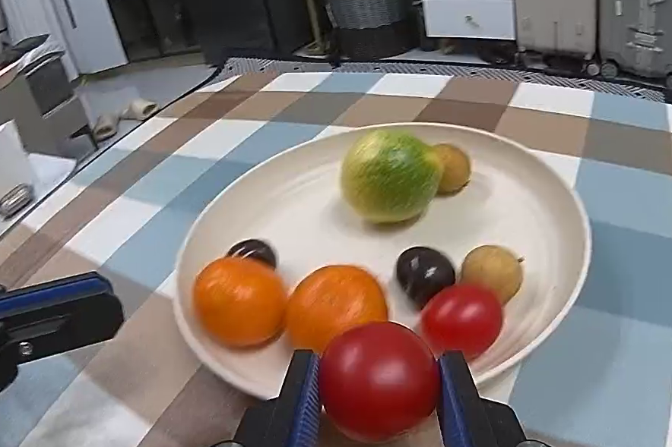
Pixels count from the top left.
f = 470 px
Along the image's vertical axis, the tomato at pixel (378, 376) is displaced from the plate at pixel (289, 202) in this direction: down.
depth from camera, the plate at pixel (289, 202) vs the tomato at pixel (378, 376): farther
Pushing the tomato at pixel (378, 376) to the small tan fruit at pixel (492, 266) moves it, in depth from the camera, farther
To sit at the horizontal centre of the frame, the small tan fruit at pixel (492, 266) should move left.
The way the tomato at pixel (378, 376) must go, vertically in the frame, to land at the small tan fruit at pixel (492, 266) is up.
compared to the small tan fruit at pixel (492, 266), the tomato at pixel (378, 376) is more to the left in this shot.
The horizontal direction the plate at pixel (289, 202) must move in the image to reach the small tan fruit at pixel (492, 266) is right.
